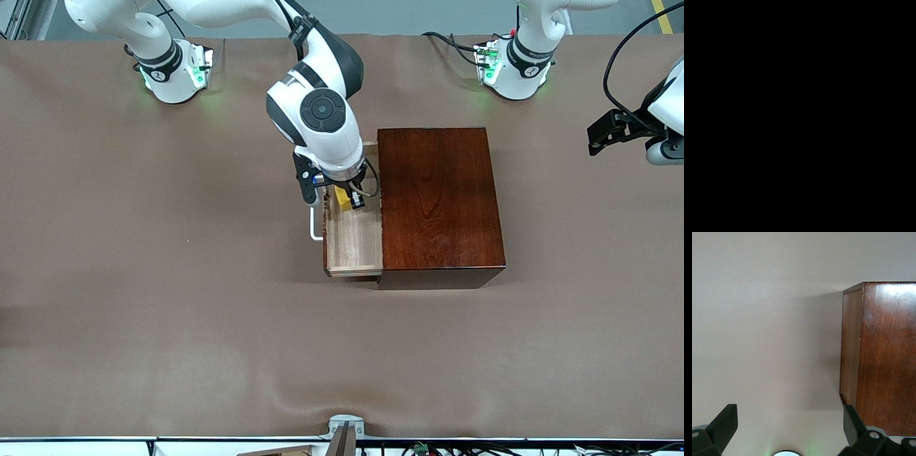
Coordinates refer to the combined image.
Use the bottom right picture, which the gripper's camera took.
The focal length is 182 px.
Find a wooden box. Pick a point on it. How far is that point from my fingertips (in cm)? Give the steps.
Where the fingertips would meet: pixel (790, 414), depth ≈ 16.4 cm
Wooden box: pixel (903, 358), depth ≈ 37.8 cm
Forward = object depth − fingertip depth = 37.8 − 16.4 = 21.4 cm
Right of the fingertips ≈ 22.3 cm
Down from the fingertips ≈ -3.7 cm
Straight-line distance = √(forward² + right² + down²) = √(21.4² + 22.3² + (-3.7)²) = 31.1 cm
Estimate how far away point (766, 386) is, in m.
0.64
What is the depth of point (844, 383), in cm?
53.6
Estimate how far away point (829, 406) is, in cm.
64.1
